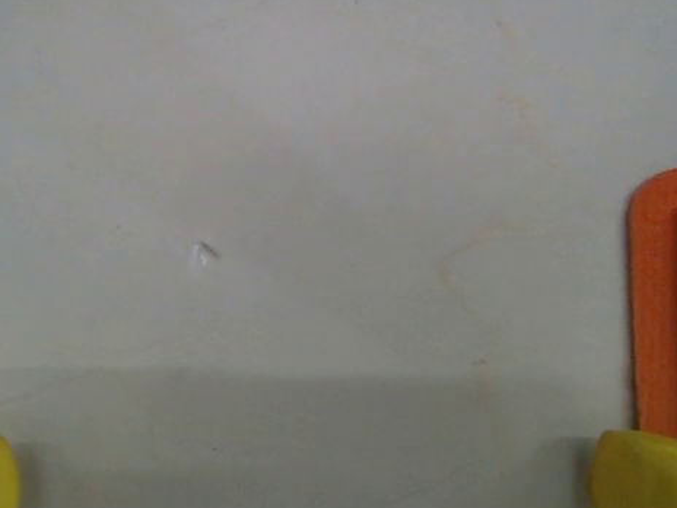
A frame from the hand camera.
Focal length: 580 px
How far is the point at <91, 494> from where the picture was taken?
Around 0.099 meters.
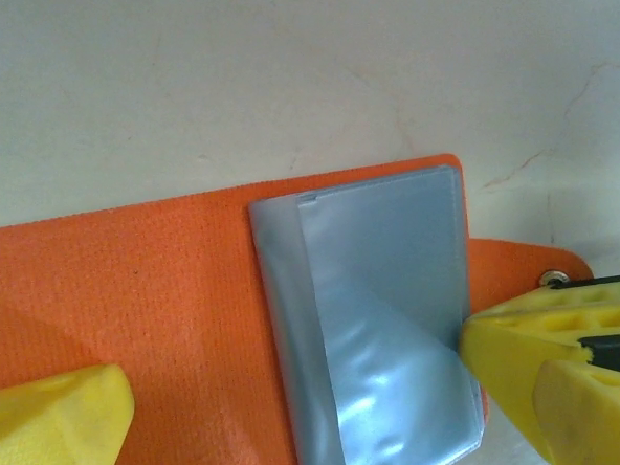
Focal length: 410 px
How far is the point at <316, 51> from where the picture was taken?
Around 0.114 meters.
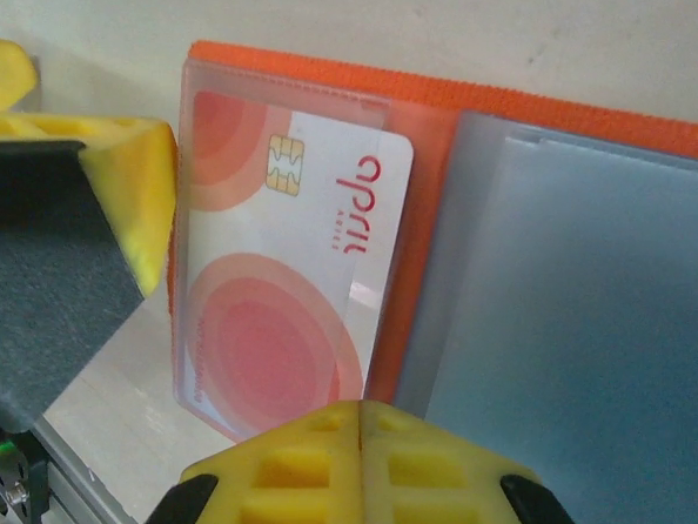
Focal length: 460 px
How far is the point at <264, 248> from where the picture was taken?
Around 0.110 meters.
